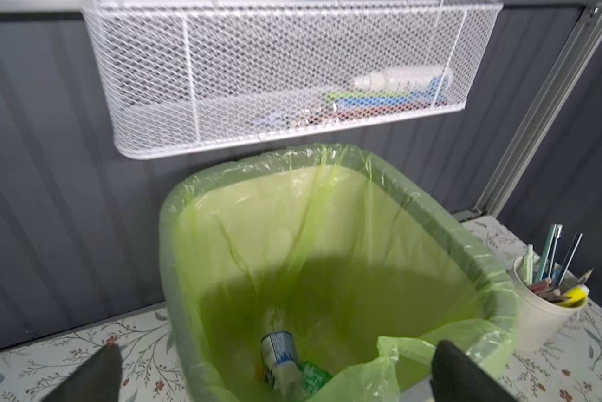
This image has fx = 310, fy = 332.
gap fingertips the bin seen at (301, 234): 0.334 m
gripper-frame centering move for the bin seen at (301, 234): right by 0.040 m; down by 0.163 m
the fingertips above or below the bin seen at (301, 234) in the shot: below
